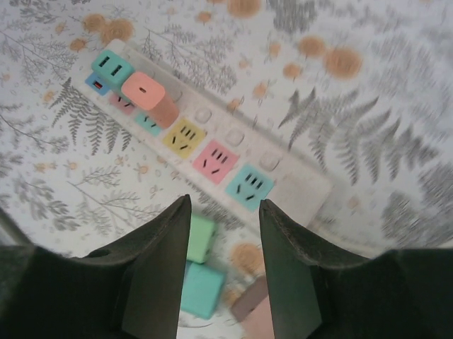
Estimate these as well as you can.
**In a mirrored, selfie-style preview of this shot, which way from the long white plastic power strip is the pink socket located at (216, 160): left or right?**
Right.

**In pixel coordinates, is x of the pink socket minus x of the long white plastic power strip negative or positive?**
Negative.

